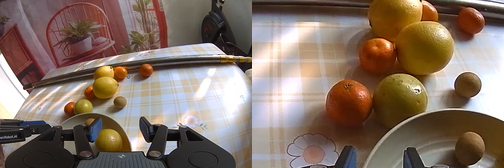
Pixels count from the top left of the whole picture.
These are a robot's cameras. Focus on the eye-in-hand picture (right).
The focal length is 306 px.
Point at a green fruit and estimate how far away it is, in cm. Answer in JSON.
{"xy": [400, 99], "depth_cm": 24.2}
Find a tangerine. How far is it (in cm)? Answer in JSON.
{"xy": [349, 108], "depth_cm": 23.4}
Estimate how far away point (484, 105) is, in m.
0.31
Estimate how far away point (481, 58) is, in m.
0.37
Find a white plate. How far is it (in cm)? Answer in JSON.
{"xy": [424, 117], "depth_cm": 24.3}
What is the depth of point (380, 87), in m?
0.25
